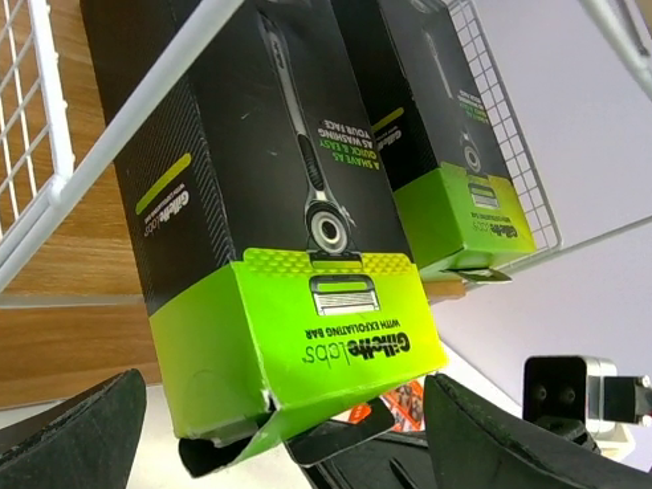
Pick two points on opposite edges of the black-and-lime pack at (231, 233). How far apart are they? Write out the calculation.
True span ~ 10.6 cm
Edge pixels: (138, 264), (387, 183)
Apparent span = sqrt((387 - 138)**2 + (264 - 183)**2) = 262 px
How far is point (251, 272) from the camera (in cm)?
15.2
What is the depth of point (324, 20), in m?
0.229
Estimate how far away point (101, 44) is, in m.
0.198
